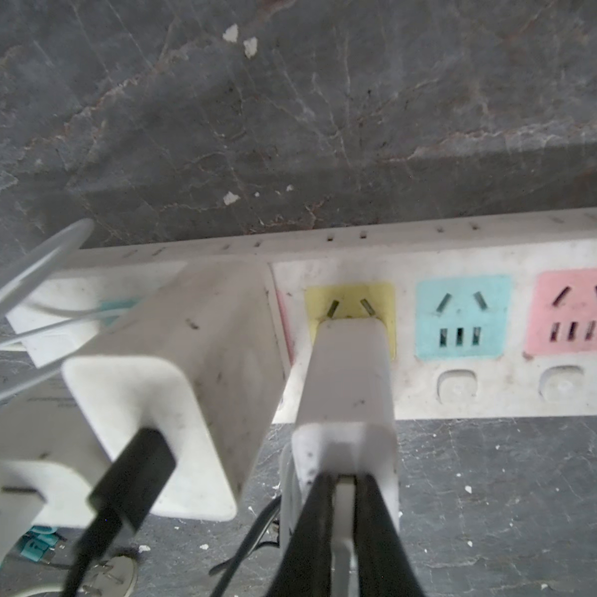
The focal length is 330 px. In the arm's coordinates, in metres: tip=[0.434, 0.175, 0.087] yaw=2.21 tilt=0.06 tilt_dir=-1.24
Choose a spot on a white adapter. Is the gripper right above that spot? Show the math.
White adapter: pixel (348, 373)
Going straight down, the gripper lands at: (351, 489)
Gap right in the image: about -0.002 m
Gap up in the image: about 0.025 m
Image right, in the arm's axes = (cos(yaw), sin(yaw)) = (cos(2.21), sin(2.21)) = (-0.597, 0.803)
Image up, in the arm's axes = (-sin(yaw), cos(yaw)) = (-0.803, -0.597)
Move = gap right * image right + gap up * image up = -0.002 * (-0.597, 0.803) + 0.025 * (-0.803, -0.597) = (-0.019, -0.017) m
Target = tip + move = (0.434, 0.175) + (-0.019, -0.017) = (0.415, 0.158) m
Distance to move = sqrt((-0.019)^2 + (-0.017)^2) = 0.025 m
Lined up (within 0.02 m)? 0.025 >= 0.02, so no
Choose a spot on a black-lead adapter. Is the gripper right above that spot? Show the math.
Black-lead adapter: pixel (177, 383)
Going straight down, the gripper lands at: (351, 489)
Gap right in the image: about -0.037 m
Gap up in the image: about 0.039 m
Image right, in the arm's axes = (cos(yaw), sin(yaw)) = (cos(2.21), sin(2.21)) = (-0.597, 0.803)
Image up, in the arm's axes = (-sin(yaw), cos(yaw)) = (-0.803, -0.597)
Move = gap right * image right + gap up * image up = -0.037 * (-0.597, 0.803) + 0.039 * (-0.803, -0.597) = (-0.009, -0.053) m
Target = tip + move = (0.434, 0.175) + (-0.009, -0.053) = (0.425, 0.122) m
Distance to move = sqrt((-0.009)^2 + (-0.053)^2) = 0.054 m
Lined up (within 0.02 m)? 0.054 >= 0.02, so no
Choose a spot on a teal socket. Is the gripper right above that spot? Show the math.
Teal socket: pixel (460, 318)
Going straight down, the gripper lands at: (351, 489)
Gap right in the image: about 0.038 m
Gap up in the image: about 0.026 m
Image right, in the arm's axes = (cos(yaw), sin(yaw)) = (cos(2.21), sin(2.21)) = (-0.597, 0.803)
Image up, in the arm's axes = (-sin(yaw), cos(yaw)) = (-0.803, -0.597)
Move = gap right * image right + gap up * image up = 0.038 * (-0.597, 0.803) + 0.026 * (-0.803, -0.597) = (-0.044, 0.015) m
Target = tip + move = (0.434, 0.175) + (-0.044, 0.015) = (0.390, 0.190) m
Distance to move = sqrt((-0.044)^2 + 0.015^2) = 0.046 m
Lined up (within 0.02 m)? 0.046 >= 0.02, so no
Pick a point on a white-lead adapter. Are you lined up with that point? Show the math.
White-lead adapter: pixel (18, 464)
Going straight down, the gripper lands at: (351, 489)
Gap right in the image: about -0.082 m
Gap up in the image: about 0.015 m
Image right, in the arm's axes = (cos(yaw), sin(yaw)) = (cos(2.21), sin(2.21)) = (-0.597, 0.803)
Image up, in the arm's axes = (-sin(yaw), cos(yaw)) = (-0.803, -0.597)
Move = gap right * image right + gap up * image up = -0.082 * (-0.597, 0.803) + 0.015 * (-0.803, -0.597) = (0.037, -0.075) m
Target = tip + move = (0.434, 0.175) + (0.037, -0.075) = (0.471, 0.100) m
Distance to move = sqrt(0.037^2 + (-0.075)^2) = 0.084 m
Lined up (within 0.02 m)? 0.084 >= 0.02, so no
